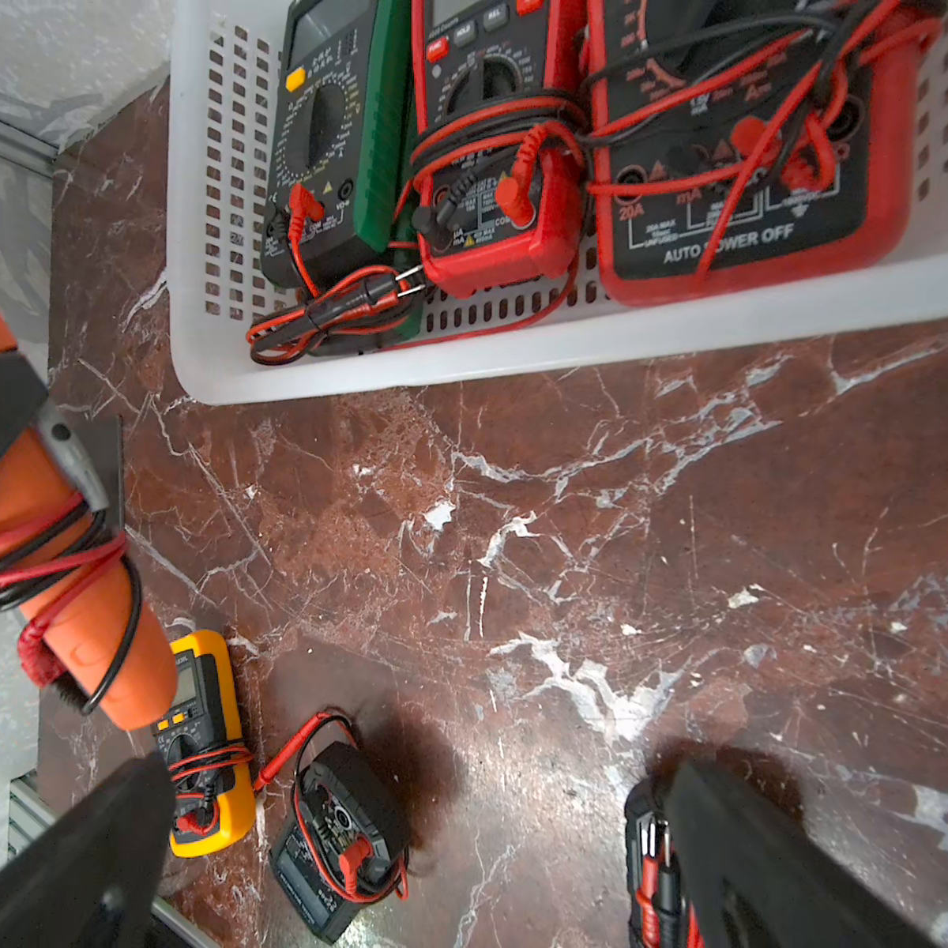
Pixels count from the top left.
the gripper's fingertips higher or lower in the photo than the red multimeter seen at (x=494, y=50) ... lower
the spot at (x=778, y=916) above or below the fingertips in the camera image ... below
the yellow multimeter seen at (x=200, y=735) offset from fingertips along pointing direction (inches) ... 8
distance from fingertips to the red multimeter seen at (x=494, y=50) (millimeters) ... 273
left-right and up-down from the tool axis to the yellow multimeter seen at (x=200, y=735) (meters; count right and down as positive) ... -0.16, 0.24
